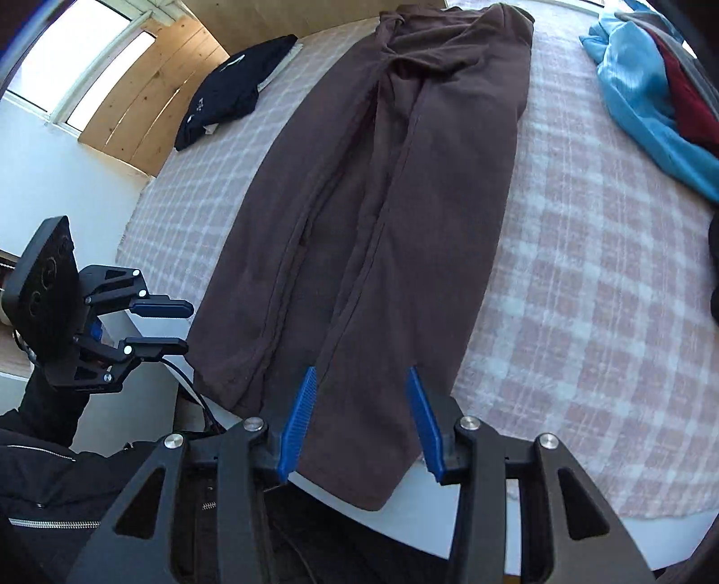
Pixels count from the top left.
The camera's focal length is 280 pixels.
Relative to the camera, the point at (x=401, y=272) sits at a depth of 20.7 centimeters.
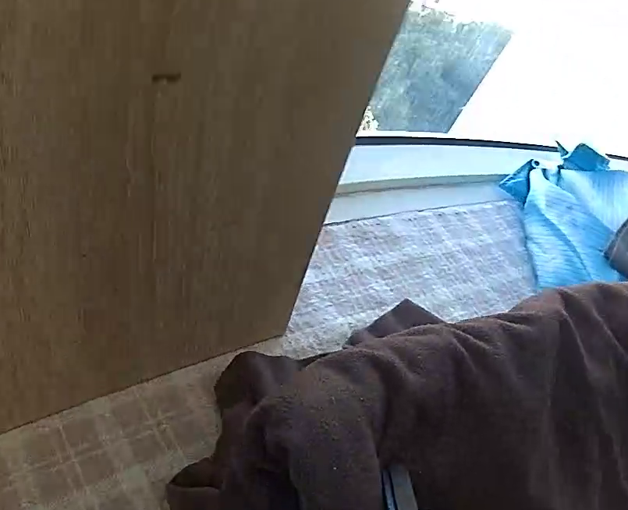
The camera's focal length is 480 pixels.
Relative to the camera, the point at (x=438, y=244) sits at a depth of 37.2 centimeters.
